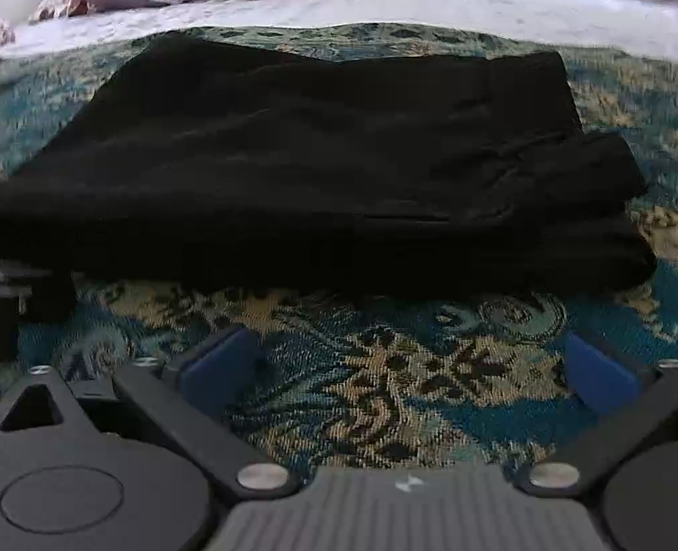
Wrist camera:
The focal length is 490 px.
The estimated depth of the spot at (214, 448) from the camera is 7 centimeters.
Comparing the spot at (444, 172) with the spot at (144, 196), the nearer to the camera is the spot at (144, 196).
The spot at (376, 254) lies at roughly 17 centimeters from the camera.
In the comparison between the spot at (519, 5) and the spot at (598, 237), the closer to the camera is the spot at (598, 237).
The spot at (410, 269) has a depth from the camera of 17 centimeters.
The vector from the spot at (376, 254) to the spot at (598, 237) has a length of 8 centimeters.
